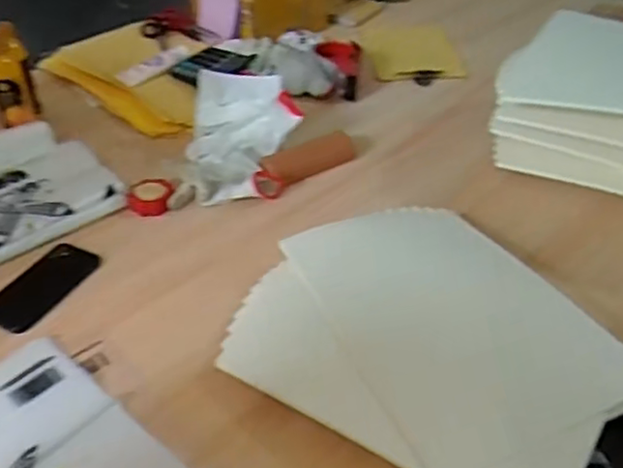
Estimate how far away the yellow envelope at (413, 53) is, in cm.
132.0
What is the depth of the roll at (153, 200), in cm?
96.5
